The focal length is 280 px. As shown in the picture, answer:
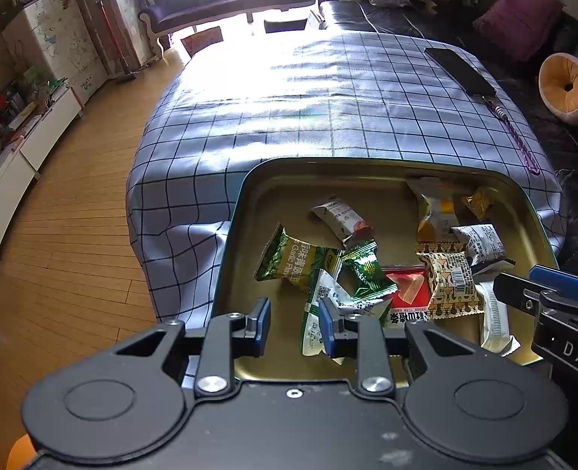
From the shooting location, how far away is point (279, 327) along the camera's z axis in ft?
0.724

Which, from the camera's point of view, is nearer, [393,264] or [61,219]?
[393,264]

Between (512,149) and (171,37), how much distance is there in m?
3.264

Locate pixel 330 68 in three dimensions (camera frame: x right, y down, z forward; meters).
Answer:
(0.070, -0.288, 0.423)

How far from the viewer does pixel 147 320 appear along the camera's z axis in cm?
85.0

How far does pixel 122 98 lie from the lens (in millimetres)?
1795

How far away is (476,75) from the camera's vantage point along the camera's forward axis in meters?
0.387

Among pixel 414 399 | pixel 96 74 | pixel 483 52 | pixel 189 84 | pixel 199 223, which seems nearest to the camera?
pixel 414 399

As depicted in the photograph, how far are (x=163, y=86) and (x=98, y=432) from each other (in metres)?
2.294

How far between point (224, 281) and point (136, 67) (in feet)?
9.286

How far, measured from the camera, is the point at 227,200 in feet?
1.042

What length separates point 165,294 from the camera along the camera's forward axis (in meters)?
0.314

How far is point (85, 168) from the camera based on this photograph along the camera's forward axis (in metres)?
1.362

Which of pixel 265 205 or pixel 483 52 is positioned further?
pixel 483 52

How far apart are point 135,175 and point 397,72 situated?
45.9 cm

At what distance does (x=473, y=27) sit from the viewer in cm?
121.6

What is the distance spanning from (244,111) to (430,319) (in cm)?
35.6

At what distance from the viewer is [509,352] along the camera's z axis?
15.9 cm

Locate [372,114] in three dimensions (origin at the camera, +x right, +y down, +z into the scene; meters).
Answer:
(0.114, -0.166, 0.351)

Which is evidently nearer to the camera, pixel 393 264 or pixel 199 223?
pixel 393 264

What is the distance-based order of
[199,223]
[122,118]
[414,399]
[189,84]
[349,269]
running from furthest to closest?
[122,118]
[189,84]
[199,223]
[349,269]
[414,399]

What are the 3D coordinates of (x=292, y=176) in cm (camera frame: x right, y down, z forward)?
(0.3, -6.2, 29.2)

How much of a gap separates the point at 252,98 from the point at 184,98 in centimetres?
12.5
